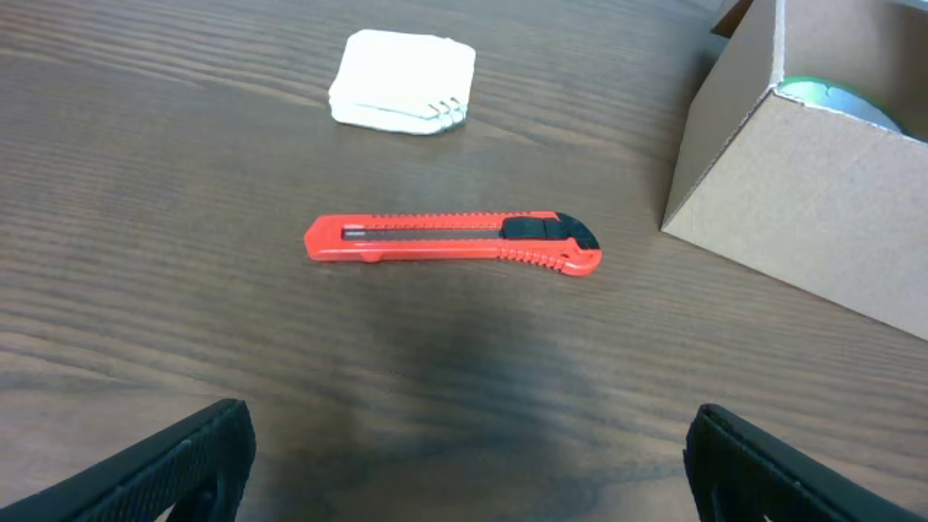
What is the depth value of the red utility knife near [545, 239]?

approx. 24.0 cm

Camera view: the red utility knife near [545, 239] left or right of the gripper?

right

